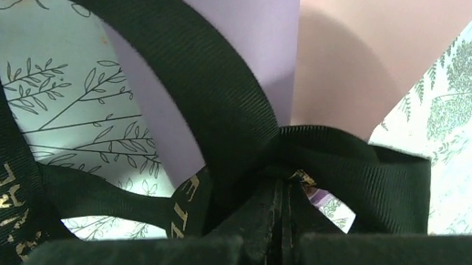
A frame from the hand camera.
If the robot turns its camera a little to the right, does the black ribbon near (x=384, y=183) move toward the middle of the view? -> yes
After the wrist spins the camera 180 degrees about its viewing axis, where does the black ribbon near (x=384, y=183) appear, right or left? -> left
